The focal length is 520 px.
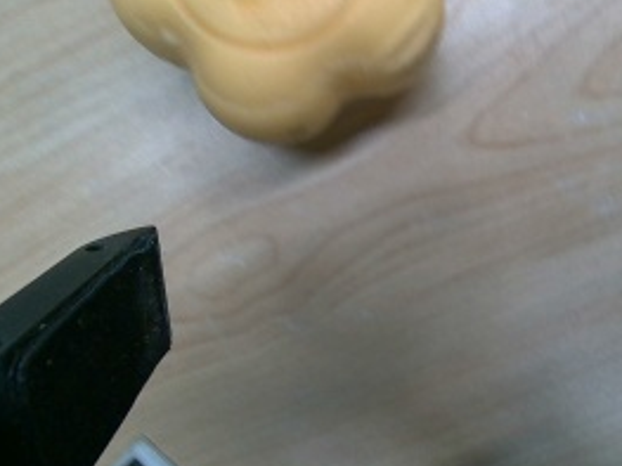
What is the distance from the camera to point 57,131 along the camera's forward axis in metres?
0.14

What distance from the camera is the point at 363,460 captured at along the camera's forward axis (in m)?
0.13

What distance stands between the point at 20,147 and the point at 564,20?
5.47 inches

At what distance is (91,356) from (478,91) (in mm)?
97

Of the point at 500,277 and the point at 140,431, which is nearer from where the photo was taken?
the point at 500,277

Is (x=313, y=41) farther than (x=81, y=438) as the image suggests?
Yes

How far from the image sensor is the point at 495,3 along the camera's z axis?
0.12m

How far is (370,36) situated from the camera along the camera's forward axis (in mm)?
90

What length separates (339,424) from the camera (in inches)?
5.20

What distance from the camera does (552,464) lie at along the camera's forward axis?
123 millimetres

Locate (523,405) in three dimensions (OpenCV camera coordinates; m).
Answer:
(0.053, 0.043, 0.123)

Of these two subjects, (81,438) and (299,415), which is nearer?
(81,438)

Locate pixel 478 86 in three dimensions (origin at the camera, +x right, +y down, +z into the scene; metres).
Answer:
(0.040, -0.035, 0.118)

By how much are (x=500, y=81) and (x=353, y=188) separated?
4.3 centimetres

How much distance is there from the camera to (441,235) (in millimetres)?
123

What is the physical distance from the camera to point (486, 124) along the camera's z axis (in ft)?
0.39

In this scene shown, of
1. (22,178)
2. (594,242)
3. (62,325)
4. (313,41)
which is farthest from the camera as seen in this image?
(22,178)

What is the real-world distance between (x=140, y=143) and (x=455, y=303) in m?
0.09

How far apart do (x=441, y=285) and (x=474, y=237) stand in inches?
0.56

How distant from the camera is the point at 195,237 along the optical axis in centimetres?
13.4

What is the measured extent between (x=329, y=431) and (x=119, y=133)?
93 millimetres

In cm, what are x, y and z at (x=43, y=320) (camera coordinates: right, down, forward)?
(-3.2, 1.1, 6.5)

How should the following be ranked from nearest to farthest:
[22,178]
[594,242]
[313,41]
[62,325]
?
[62,325] < [313,41] < [594,242] < [22,178]
